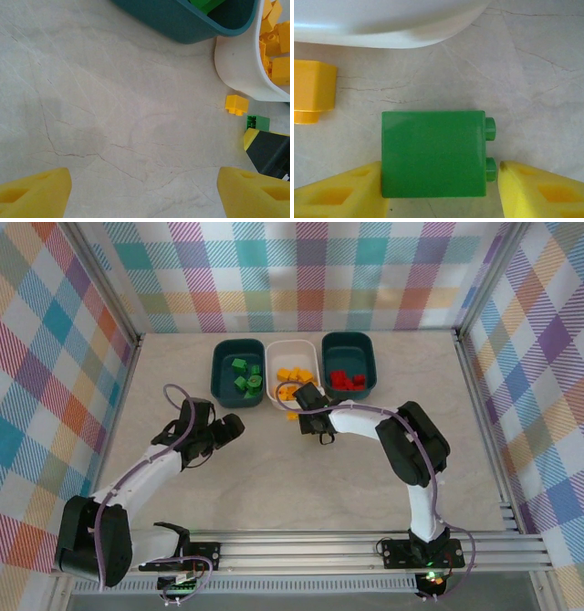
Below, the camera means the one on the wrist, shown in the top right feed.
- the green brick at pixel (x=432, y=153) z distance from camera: 79 mm
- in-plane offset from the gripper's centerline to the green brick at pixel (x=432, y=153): Left by 5 mm, up by 17 mm
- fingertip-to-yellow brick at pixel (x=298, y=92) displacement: Left by 54 mm, up by 36 mm, forward by 4 mm
